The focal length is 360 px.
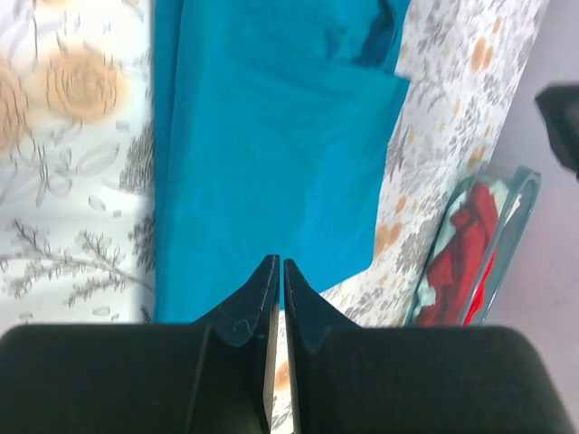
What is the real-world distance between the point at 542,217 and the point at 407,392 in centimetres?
76.2

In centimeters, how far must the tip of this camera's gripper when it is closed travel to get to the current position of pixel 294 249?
12.4

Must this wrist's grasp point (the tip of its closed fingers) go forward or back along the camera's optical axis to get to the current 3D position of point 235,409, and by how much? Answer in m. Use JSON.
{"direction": "back", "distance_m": 0.101}

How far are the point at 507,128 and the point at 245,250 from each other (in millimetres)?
640

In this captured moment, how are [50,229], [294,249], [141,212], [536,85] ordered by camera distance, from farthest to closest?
[536,85]
[294,249]
[141,212]
[50,229]

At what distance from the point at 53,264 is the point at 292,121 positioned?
151 mm

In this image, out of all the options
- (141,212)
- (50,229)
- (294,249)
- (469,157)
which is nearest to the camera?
(50,229)

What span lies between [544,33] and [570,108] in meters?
0.541

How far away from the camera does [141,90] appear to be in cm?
16.0

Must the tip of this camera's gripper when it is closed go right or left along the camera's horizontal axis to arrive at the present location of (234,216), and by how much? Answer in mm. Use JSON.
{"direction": "left", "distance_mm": 28}

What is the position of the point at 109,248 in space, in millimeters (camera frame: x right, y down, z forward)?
(-86, 14, 175)

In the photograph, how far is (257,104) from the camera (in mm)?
198

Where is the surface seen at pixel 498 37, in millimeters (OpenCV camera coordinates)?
(286, -241, 462)

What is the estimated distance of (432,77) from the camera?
363mm

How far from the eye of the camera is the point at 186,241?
0.194 meters

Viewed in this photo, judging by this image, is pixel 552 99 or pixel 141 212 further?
pixel 552 99

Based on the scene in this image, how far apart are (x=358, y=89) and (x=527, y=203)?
55.9 cm

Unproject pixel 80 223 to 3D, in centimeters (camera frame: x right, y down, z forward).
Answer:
(-9.2, 0.2, 16.0)

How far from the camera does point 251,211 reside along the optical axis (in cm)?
22.5

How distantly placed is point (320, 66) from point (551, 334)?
0.710m

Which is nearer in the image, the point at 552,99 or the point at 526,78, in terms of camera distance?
the point at 552,99

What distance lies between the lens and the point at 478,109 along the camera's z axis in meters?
0.500

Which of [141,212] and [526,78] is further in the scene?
[526,78]

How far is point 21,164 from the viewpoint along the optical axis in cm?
13.6

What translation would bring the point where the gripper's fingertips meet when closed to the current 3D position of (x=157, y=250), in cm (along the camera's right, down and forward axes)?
(-6.4, -0.2, 3.7)

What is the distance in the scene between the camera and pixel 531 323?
26.24 inches

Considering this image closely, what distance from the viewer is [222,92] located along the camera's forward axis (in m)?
0.179
